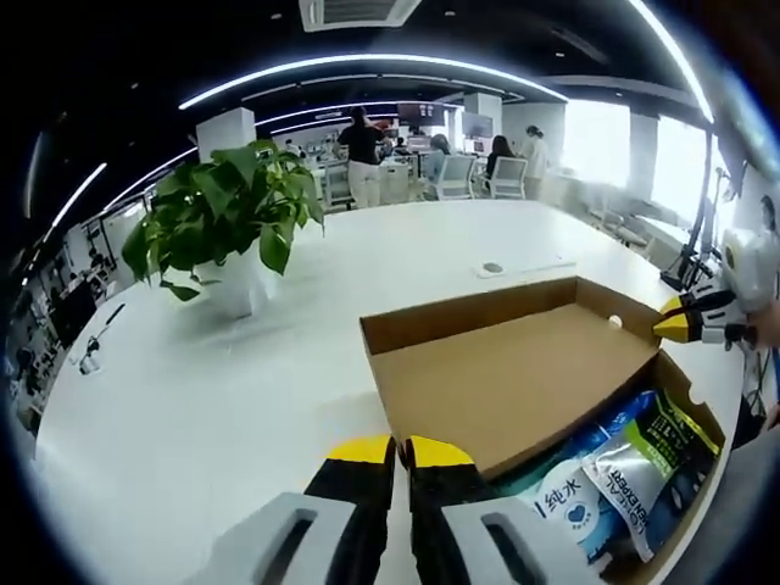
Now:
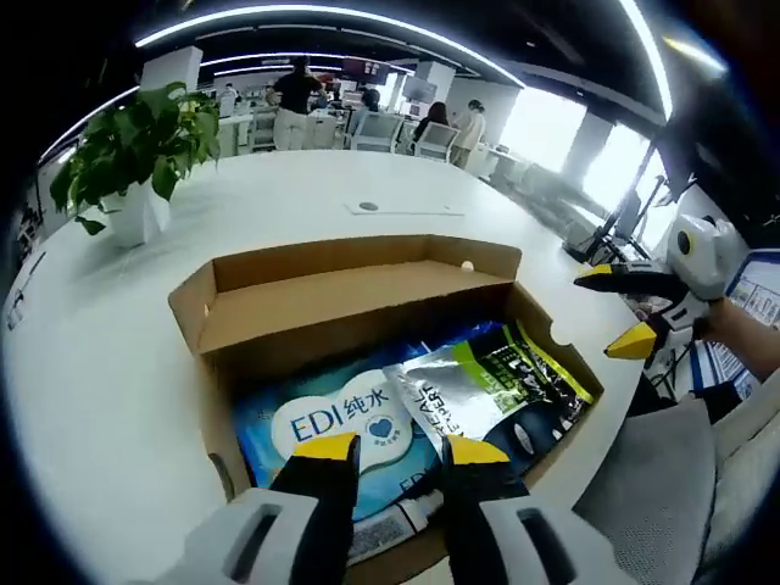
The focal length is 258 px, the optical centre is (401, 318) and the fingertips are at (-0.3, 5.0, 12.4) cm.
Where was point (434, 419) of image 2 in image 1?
[620, 498]
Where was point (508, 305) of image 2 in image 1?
[657, 373]
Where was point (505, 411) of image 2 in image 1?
[665, 478]
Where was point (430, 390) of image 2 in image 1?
[616, 473]
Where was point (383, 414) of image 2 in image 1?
[577, 501]
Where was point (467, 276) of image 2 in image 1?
[619, 336]
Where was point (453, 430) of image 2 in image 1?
[633, 503]
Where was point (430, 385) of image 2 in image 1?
[615, 469]
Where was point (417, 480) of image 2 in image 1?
[599, 549]
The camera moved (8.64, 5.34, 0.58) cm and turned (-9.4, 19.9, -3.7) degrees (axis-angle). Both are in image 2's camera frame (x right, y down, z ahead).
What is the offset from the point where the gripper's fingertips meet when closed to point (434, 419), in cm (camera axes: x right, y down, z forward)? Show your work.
Match in image 1: (620, 498)
Lens distortion: too large to triangulate
Depth: about 16.2 cm
Right of the camera: about 2.2 cm
Down from the camera: about 6.8 cm
From the fingertips = (right, down, depth) - fingertips = (2.2, 6.8, 16.2) - (-0.3, 5.0, 12.4) = (2.5, 1.8, 3.8) cm
Would the fingertips close on that exact spot? no
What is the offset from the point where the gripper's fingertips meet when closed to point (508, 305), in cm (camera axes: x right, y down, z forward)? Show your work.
Match in image 1: (657, 373)
Lens distortion: too large to triangulate
Depth: about 26.4 cm
Right of the camera: about 11.7 cm
Down from the camera: about -1.4 cm
From the fingertips = (right, down, depth) - fingertips = (11.7, -1.4, 26.4) - (-0.3, 5.0, 12.4) = (12.0, -6.4, 14.0) cm
Would the fingertips close on that exact spot? no
